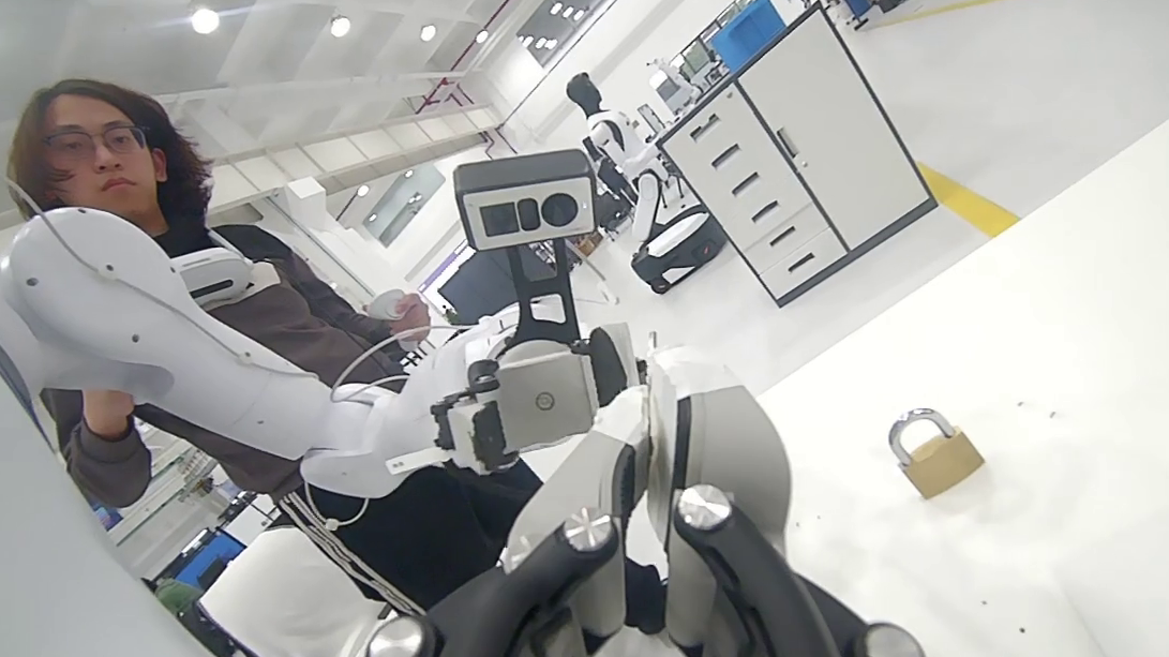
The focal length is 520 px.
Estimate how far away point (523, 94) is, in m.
5.84
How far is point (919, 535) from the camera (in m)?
0.32
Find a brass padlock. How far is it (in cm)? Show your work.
Pixel: (943, 459)
Edges: (904, 471), (955, 429)
Size in pixels = sqrt((955 - 904)^2 + (471 - 429)^2) = 66 px
Real size: about 4.0 cm
Depth = focal length * real size / size in pixels = 520 * 4.0 / 66 = 31.5 cm
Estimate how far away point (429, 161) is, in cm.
550.6
